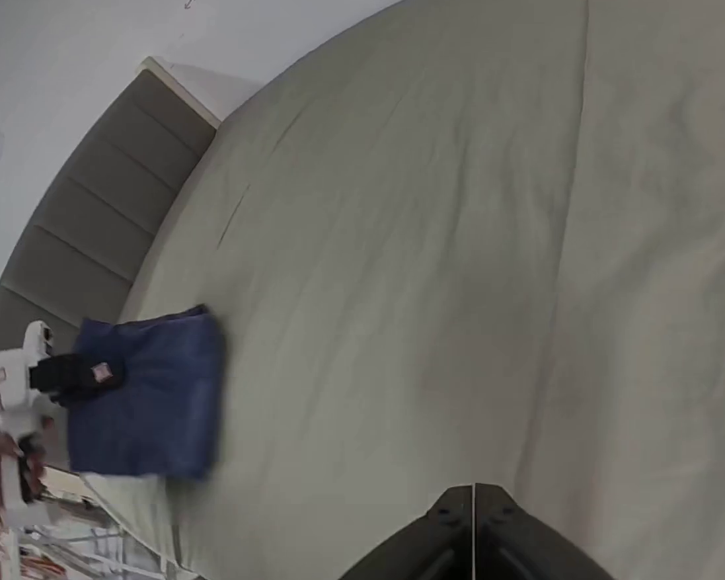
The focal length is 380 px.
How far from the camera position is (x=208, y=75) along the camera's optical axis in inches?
43.62

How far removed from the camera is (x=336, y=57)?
2.470 feet

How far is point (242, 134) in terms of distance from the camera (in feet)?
2.81

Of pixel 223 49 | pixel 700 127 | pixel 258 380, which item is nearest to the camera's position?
pixel 700 127

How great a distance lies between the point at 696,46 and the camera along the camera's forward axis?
8.24 inches

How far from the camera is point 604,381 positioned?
0.16 m

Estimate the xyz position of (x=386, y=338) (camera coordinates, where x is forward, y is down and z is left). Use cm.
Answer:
(25.9, 3.4, -1.7)

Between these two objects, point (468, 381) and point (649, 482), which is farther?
point (468, 381)

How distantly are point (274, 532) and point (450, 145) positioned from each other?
35.5 cm

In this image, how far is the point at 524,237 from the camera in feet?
0.74

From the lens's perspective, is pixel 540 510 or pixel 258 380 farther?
pixel 258 380

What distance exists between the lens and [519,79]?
1.050 ft

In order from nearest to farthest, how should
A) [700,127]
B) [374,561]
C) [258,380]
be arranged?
[374,561]
[700,127]
[258,380]

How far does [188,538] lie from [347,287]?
30.8 cm

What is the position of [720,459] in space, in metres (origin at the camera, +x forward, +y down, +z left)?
(0.101, 0.076, -0.158)

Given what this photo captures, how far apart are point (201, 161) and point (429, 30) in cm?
79.3

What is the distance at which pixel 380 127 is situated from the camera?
422mm

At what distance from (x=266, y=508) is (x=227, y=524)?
0.206 feet

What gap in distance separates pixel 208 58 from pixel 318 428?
4.161 ft

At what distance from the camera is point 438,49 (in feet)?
1.53

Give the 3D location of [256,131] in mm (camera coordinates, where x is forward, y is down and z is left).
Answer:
(780, -343, 248)

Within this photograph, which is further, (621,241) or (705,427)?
(621,241)

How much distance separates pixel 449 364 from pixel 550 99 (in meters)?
0.25
